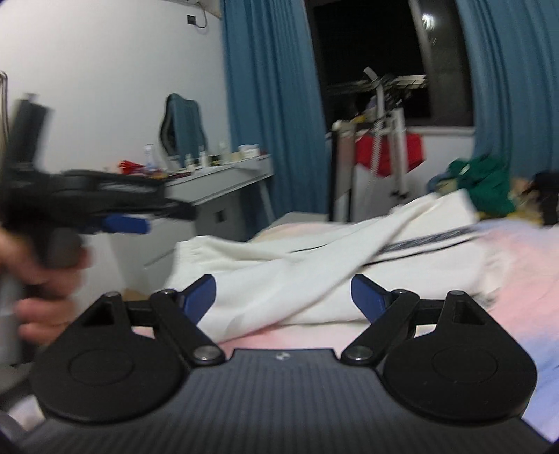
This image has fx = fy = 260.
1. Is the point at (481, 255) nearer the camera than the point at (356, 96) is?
Yes
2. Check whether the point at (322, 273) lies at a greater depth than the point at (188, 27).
No
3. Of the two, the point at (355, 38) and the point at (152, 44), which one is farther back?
The point at (355, 38)
